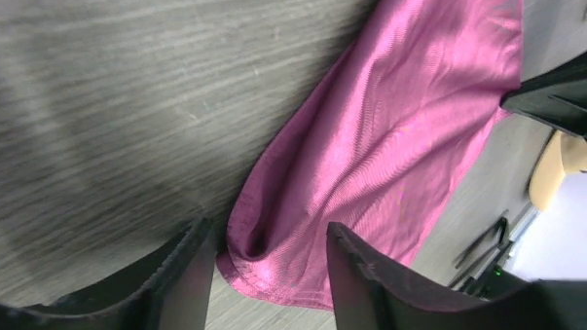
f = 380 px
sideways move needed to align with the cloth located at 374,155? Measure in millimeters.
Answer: 59 mm to the right
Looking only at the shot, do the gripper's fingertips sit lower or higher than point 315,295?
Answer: higher
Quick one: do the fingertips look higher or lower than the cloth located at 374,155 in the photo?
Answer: lower
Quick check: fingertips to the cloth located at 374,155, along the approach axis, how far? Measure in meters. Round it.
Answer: around 0.07 m
